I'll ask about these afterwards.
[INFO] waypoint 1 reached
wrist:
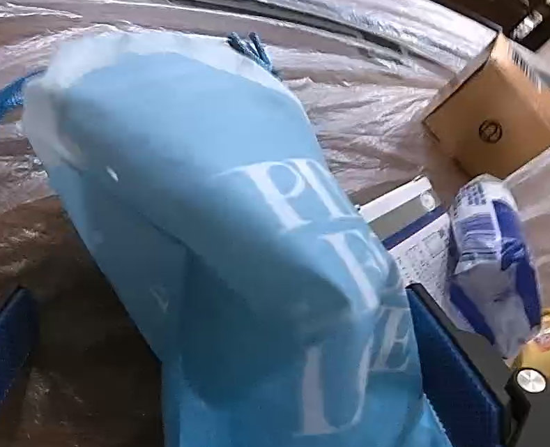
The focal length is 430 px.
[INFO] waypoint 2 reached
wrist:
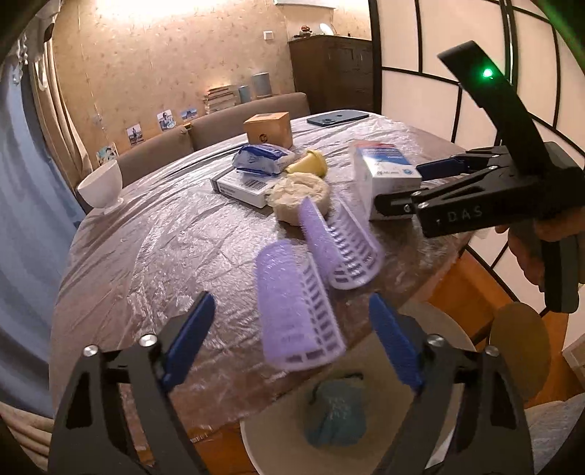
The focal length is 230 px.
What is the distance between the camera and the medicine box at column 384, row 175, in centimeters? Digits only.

15.2

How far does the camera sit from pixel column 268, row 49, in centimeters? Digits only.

132.0

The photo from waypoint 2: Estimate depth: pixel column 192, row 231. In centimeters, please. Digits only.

19.7

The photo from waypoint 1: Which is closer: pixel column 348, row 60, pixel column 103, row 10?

pixel column 103, row 10

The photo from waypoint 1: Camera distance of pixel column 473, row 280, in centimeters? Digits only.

13.7

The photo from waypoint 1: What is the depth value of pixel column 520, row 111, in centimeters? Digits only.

16.9

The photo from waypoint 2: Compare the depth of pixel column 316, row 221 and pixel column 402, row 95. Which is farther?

pixel column 402, row 95

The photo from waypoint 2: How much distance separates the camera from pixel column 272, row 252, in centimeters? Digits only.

16.6

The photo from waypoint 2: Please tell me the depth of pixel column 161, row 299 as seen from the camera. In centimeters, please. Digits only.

14.5

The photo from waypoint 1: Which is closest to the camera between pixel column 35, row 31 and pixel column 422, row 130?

pixel column 35, row 31

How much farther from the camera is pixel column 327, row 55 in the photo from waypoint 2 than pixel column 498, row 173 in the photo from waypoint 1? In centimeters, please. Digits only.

99.1

